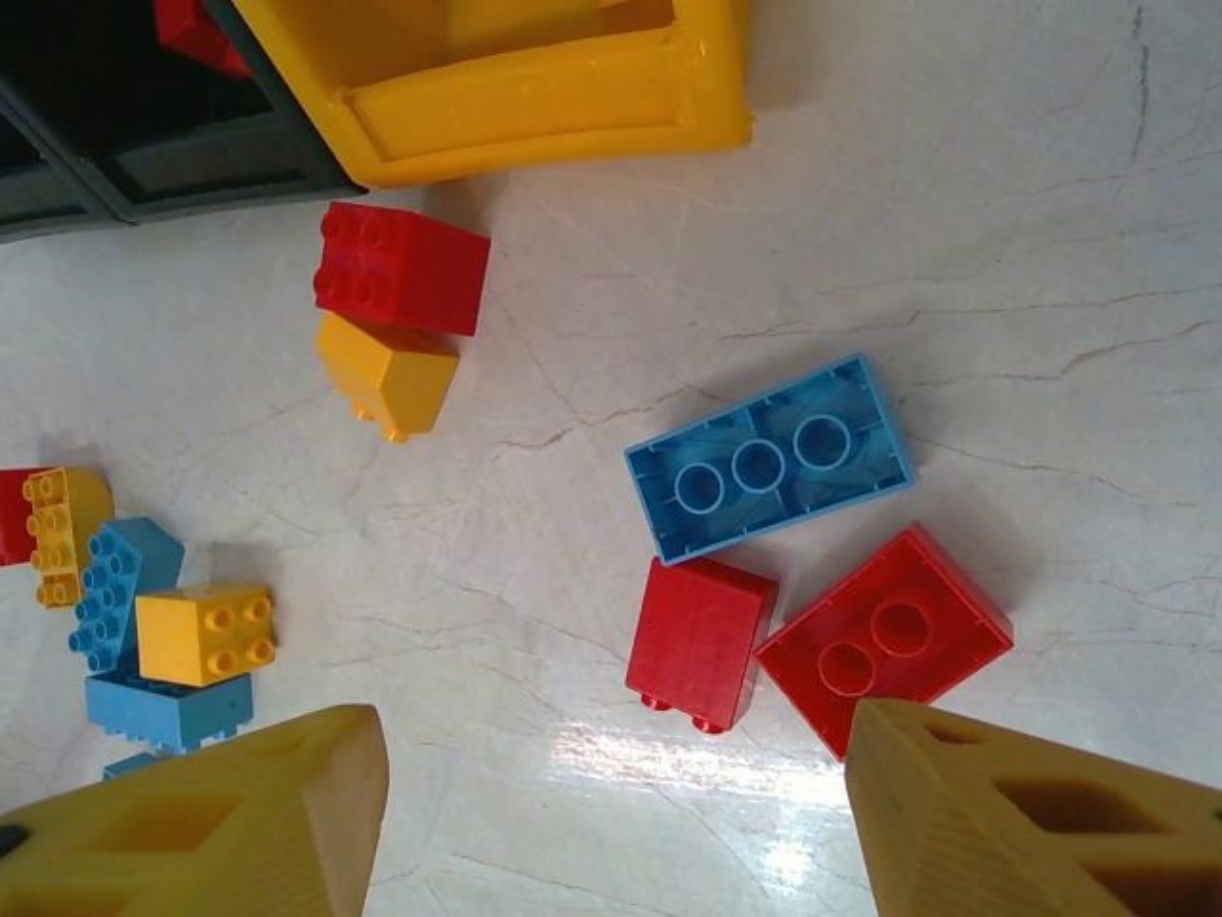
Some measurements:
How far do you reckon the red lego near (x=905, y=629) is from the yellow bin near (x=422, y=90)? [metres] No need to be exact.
Approximately 0.18 metres.
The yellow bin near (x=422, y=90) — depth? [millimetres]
About 196 millimetres from the camera.
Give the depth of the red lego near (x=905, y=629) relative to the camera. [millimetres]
Somewhere near 169 millimetres.
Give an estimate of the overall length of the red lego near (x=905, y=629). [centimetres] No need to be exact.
I'd put the red lego near (x=905, y=629) at 5 centimetres.
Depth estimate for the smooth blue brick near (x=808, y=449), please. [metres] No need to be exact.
That's 0.18 metres.
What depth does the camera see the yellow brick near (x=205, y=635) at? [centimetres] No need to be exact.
Estimated at 27 centimetres.
